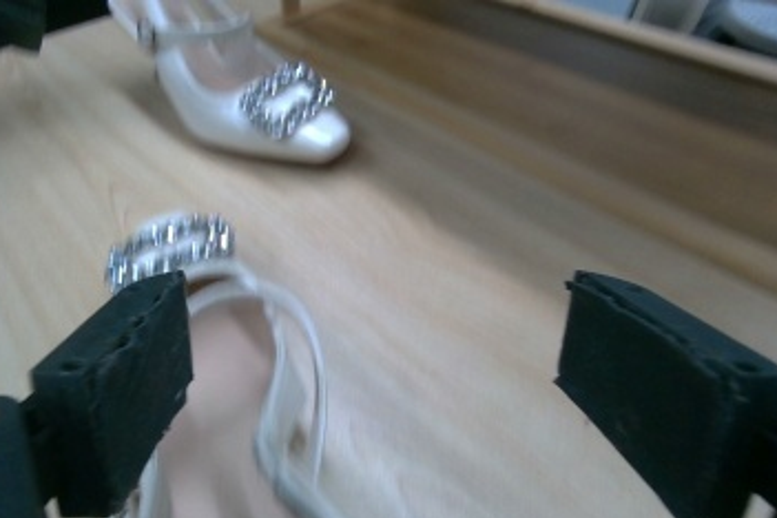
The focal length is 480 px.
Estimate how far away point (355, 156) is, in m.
0.325
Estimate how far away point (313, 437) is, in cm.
19.6
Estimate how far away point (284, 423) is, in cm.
20.0
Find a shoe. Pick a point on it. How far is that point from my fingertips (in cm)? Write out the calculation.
Where the fingertips would meet: pixel (371, 293), depth ~ 11.2 cm
Shoe: pixel (251, 98), depth ~ 29.7 cm
Ahead = object depth - fingertip depth = 29.7 - 11.2 = 18.5 cm
Right of the fingertips ~ -6.0 cm
Down from the fingertips ~ -11.0 cm
Straight-line distance = sqrt(ahead**2 + right**2 + down**2) = sqrt(18.5**2 + (-6.0)**2 + (-11.0)**2) = 22.3 cm
